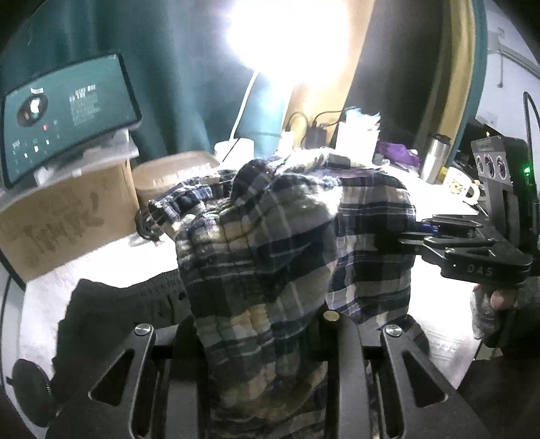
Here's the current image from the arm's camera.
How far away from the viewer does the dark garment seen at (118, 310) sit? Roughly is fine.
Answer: 0.16 metres
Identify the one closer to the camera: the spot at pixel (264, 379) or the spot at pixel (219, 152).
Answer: The spot at pixel (264, 379)
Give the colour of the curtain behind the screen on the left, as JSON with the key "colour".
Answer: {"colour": "teal"}
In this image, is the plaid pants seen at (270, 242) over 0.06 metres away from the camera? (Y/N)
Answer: Y
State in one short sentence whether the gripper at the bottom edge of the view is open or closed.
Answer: The gripper is open, with its fingers spread apart.
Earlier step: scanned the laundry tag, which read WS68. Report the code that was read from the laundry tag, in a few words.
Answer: Tag code WS68
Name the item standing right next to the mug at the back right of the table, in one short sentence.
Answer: A silver metal flask is next to the mug.
